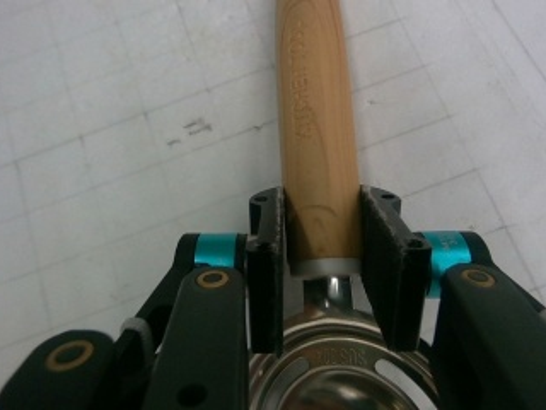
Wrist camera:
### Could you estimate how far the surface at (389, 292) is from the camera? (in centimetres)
7.2

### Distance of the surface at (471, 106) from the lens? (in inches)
4.6

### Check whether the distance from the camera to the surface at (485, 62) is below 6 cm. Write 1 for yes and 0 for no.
0

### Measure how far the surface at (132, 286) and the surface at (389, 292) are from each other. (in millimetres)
80

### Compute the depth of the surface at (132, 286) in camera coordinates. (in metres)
0.116

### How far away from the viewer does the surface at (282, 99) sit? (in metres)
0.097

